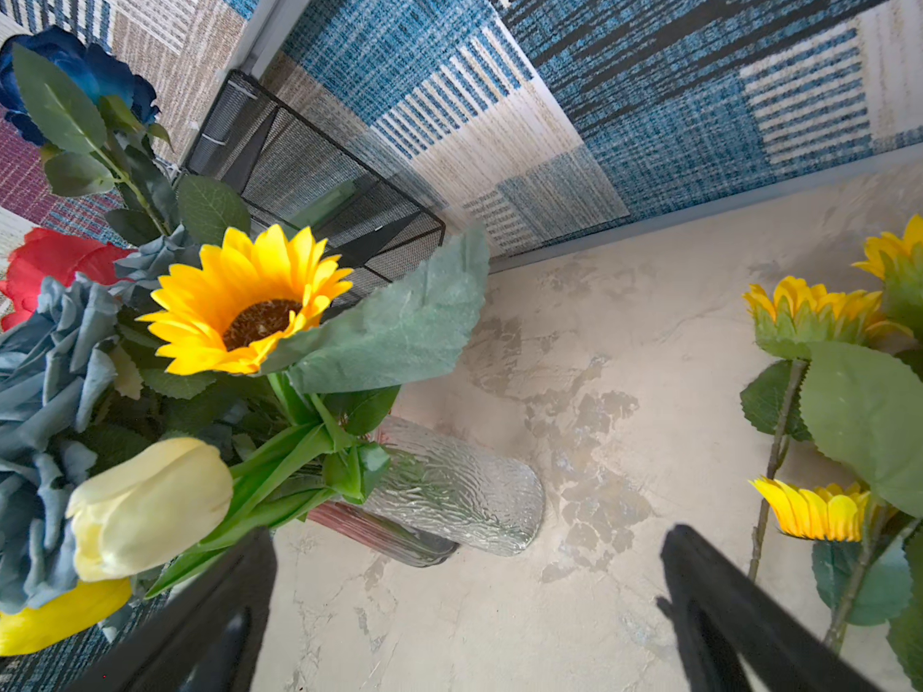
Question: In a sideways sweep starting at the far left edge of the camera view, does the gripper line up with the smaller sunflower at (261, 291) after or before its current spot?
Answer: Before

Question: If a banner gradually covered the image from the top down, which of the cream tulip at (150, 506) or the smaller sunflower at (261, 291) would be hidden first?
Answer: The smaller sunflower

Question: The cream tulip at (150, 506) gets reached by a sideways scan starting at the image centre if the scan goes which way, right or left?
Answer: Left

